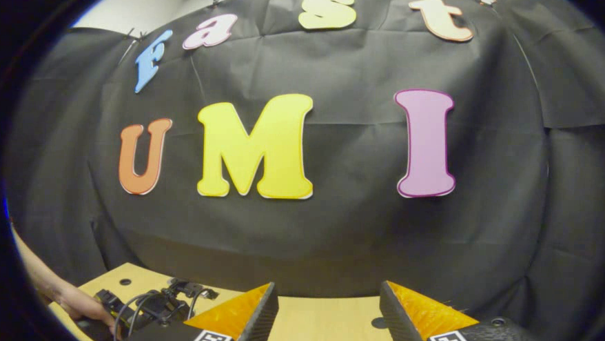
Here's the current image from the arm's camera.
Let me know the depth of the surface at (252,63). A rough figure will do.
62 centimetres
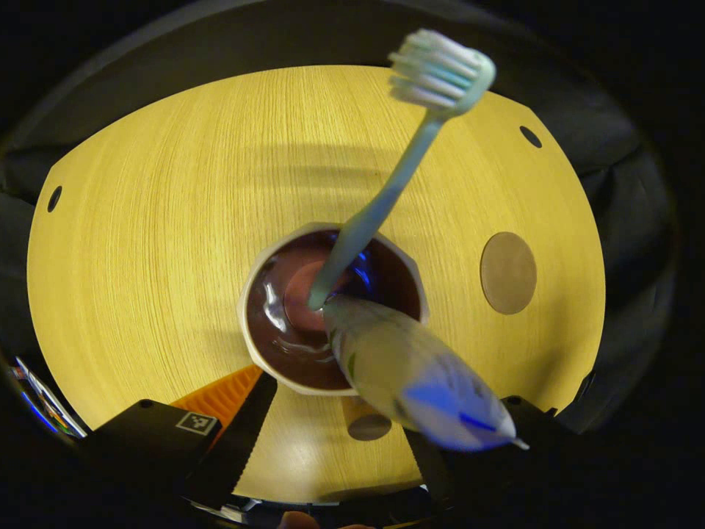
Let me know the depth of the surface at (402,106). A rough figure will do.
22 centimetres
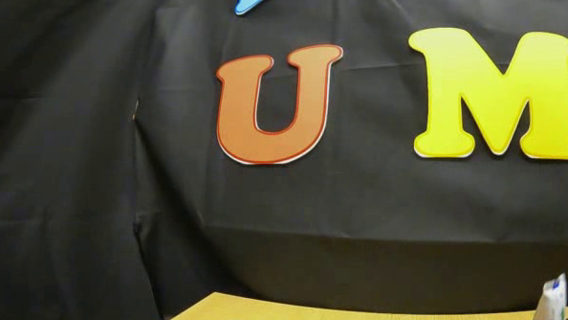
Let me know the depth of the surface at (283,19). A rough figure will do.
65 centimetres
